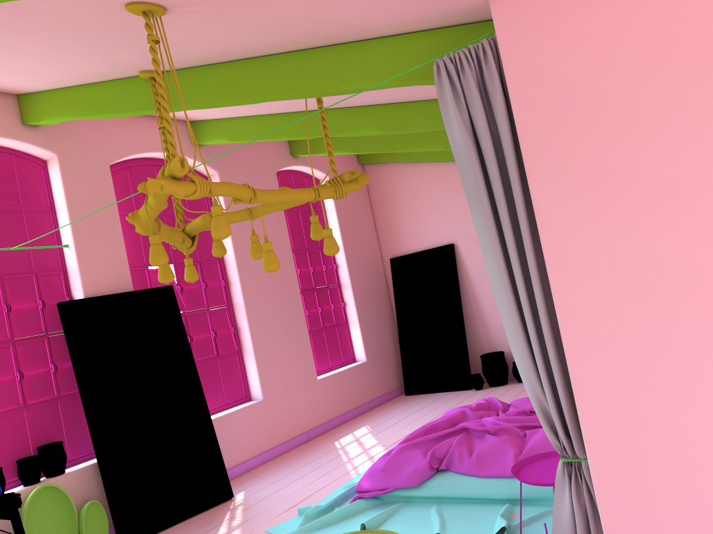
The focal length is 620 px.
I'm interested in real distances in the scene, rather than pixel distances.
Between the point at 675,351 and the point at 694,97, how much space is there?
1.01 m

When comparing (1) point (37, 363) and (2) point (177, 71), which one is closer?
(2) point (177, 71)

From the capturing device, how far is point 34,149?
5737 mm

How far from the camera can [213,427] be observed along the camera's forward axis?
616cm

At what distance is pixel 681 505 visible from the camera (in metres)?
2.55

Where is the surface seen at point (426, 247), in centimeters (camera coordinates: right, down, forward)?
(111, -43, 982)

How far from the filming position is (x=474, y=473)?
4669 mm

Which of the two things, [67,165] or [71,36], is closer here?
[71,36]

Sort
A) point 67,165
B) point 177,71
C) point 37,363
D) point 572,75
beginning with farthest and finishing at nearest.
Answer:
point 67,165, point 37,363, point 177,71, point 572,75

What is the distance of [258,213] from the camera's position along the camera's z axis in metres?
4.25

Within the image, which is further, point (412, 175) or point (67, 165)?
point (412, 175)

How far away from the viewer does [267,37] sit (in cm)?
357

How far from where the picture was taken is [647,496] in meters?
2.61

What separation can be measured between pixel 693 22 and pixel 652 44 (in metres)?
0.15

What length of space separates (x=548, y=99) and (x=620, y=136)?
35 cm

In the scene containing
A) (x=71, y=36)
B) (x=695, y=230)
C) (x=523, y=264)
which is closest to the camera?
(x=695, y=230)

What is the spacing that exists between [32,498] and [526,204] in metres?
4.51

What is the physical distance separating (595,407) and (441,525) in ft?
6.73

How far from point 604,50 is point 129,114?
12.0 ft

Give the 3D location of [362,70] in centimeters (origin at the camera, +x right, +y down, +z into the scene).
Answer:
(3, -119, 359)

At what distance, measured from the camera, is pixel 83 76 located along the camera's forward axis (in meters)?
4.74

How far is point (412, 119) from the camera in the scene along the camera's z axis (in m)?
5.66

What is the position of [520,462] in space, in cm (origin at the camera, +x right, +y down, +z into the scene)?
(106, 121, 398)
